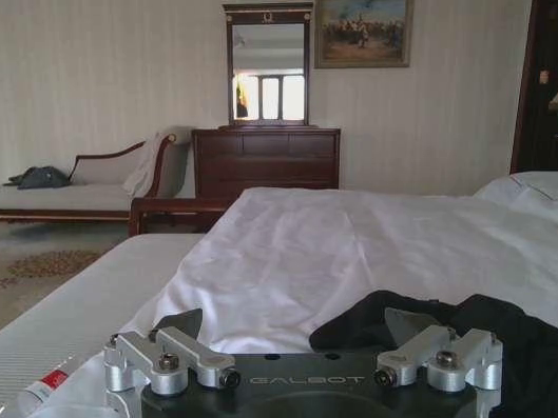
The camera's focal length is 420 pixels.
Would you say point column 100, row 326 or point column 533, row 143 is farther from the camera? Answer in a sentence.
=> Point column 533, row 143 is the farther one.
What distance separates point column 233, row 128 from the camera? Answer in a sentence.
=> I'd say 3.32 metres.
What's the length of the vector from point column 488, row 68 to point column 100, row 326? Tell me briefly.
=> About 3.64 metres, straight-line.
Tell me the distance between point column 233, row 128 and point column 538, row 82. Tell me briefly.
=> Roughly 2.44 metres in a straight line.
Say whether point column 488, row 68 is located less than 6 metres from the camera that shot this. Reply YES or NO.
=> YES
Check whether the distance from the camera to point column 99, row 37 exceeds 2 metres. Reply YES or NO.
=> YES
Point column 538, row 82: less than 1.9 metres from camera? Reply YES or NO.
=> NO
